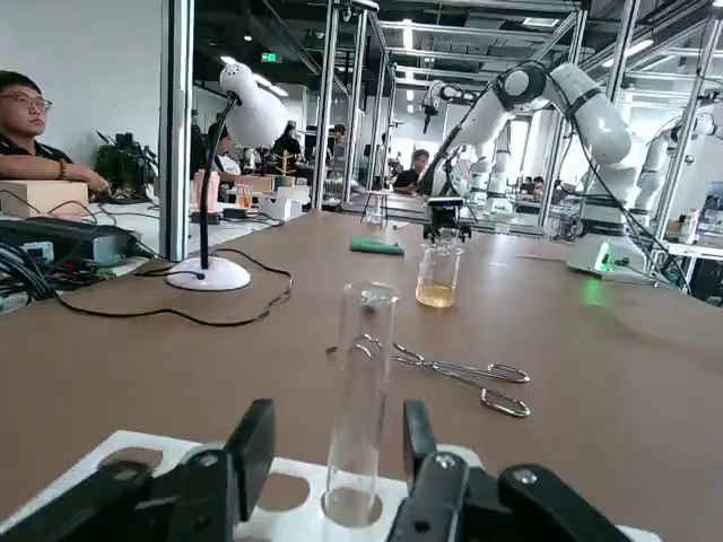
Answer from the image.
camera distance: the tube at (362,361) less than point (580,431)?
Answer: Yes.
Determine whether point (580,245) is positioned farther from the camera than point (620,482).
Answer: Yes.
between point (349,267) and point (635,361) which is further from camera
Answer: Point (349,267).
